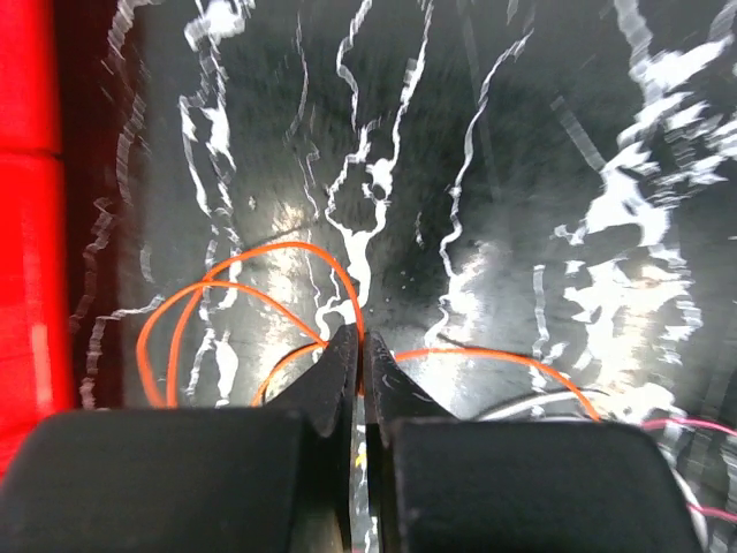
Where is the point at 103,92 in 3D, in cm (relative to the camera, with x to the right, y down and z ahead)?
(-10.4, -7.3, 17.3)

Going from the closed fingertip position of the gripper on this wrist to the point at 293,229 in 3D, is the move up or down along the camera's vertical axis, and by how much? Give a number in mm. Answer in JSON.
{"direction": "up", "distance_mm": 40}

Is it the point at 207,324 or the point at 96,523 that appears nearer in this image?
the point at 96,523

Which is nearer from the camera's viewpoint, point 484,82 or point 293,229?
point 484,82

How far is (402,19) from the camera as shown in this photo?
156 millimetres

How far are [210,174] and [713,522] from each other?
0.264 meters

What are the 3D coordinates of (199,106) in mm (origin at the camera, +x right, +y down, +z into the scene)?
(-65, -67, 171)

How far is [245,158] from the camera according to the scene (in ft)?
0.573

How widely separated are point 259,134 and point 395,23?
6.4 centimetres

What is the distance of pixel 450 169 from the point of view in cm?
16.9

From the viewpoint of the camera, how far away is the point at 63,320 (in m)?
0.176

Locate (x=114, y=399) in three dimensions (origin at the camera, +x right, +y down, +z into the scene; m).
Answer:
(-0.121, 0.056, 0.211)

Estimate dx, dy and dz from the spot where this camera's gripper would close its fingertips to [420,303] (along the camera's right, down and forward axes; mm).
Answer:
(23, -10, 34)

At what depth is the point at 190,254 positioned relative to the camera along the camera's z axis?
0.187 metres

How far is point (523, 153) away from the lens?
0.539 feet

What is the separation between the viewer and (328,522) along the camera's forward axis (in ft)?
0.208

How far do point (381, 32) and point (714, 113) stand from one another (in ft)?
0.393

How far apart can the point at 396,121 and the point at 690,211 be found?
11.4 cm

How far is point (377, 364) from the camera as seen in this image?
11.0cm

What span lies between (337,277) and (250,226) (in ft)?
0.134

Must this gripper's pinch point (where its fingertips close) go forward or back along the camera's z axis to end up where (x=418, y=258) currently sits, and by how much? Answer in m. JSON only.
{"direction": "forward", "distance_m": 0.029}

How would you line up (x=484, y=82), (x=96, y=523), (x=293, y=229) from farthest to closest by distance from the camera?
1. (x=293, y=229)
2. (x=484, y=82)
3. (x=96, y=523)

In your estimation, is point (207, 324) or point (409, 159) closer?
point (409, 159)

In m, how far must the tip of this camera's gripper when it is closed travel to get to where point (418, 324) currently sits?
0.043

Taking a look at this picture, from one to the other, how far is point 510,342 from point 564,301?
27 millimetres

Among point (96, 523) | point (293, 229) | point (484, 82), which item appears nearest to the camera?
point (96, 523)

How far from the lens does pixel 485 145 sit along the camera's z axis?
16.5 cm
